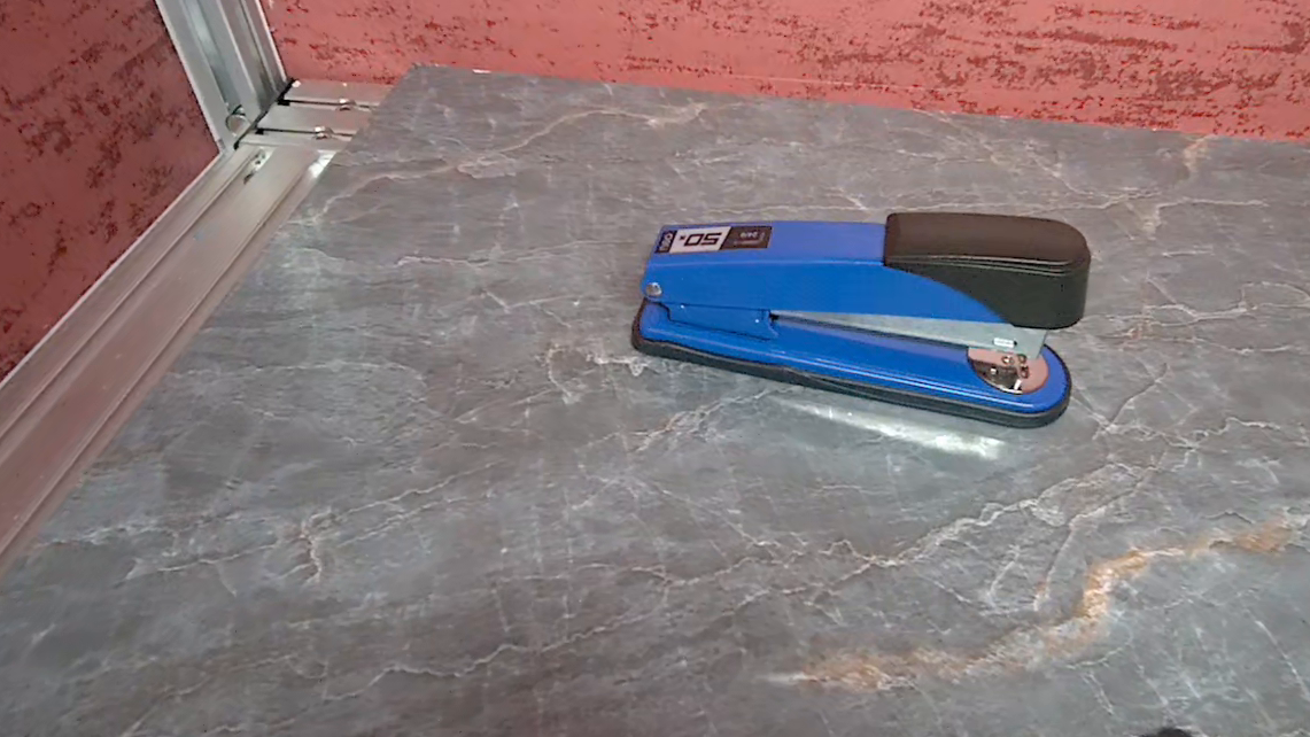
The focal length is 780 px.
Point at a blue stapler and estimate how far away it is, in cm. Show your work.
Location: (915, 308)
Edge pixels: (648, 259), (1063, 328)
Apparent size = √((1063 − 648)² + (328 − 259)²) = 421 px
Physical size ≈ 13.9 cm
Distance from the camera = focal length × physical size ÷ apparent size = 780 × 13.9 ÷ 421 = 25.8 cm
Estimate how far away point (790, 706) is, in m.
0.198
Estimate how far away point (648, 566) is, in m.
0.223
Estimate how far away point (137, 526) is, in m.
0.221
